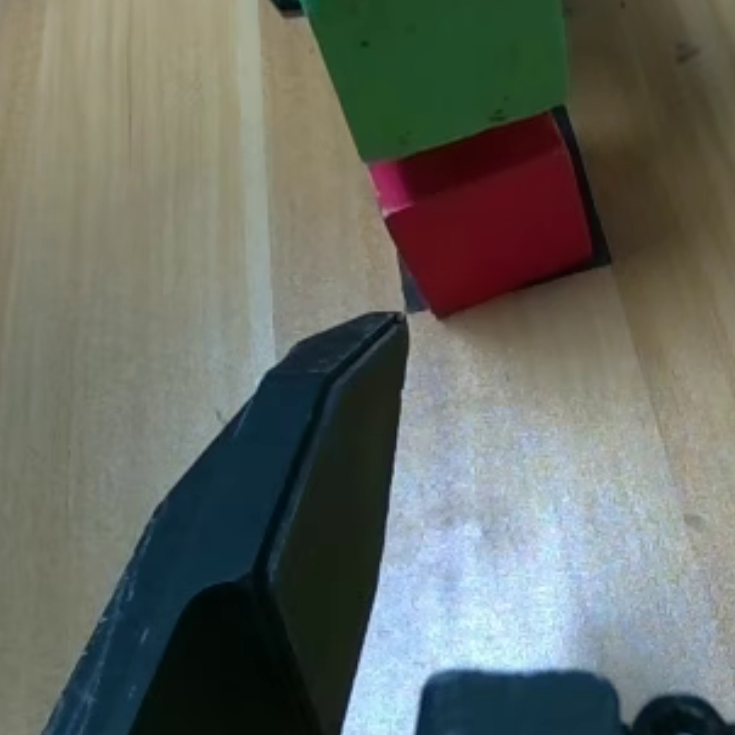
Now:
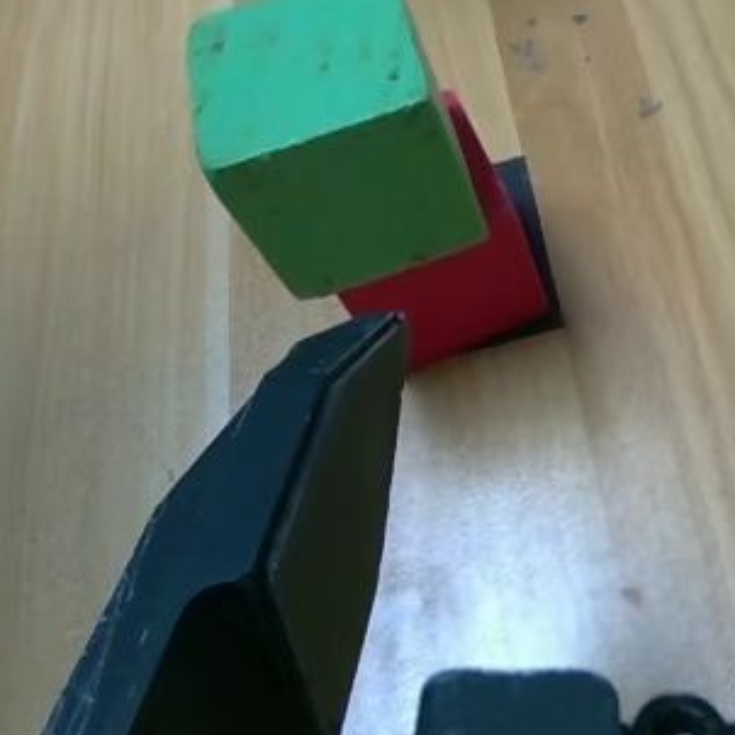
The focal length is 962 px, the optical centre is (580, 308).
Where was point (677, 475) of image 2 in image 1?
[733, 404]
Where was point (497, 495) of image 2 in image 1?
[552, 427]
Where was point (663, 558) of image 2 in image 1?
[722, 484]
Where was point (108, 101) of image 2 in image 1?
[133, 50]
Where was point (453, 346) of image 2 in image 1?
[501, 284]
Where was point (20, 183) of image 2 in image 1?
[47, 133]
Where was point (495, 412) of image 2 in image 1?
[545, 347]
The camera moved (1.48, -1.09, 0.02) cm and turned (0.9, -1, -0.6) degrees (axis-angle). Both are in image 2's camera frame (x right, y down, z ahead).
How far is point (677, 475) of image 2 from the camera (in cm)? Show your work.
In image 1: (733, 404)
Lens distortion: small
Without the rotation = (733, 404) rotated by (-0.9, 1, 0.6) degrees = (749, 421)
Disparity in x = 749 - 677 = 72 px
Pixels from centre = 749 - 580 = 169 px
Depth = (focal length * move right - pixels from centre * move ahead) / disparity = (962 * 1.48 - 169 * 0.02) / 72 = (1423.76 - 3.38) / 72 = 1420.38 / 72 = 19.7 cm
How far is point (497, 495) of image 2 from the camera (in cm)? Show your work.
In image 1: (552, 427)
Lens distortion: small
Without the rotation = (552, 427) rotated by (-0.9, 1, 0.6) degrees = (567, 442)
Disparity in x = 567 - 497 = 70 px
Pixels from centre = 567 - 580 = -13 px
Depth = (focal length * move right - pixels from centre * move ahead) / disparity = (962 * 1.48 - (-13) * 0.02) / 70 = (1423.76 - (-0.26)) / 70 = 1424.02 / 70 = 20.3 cm
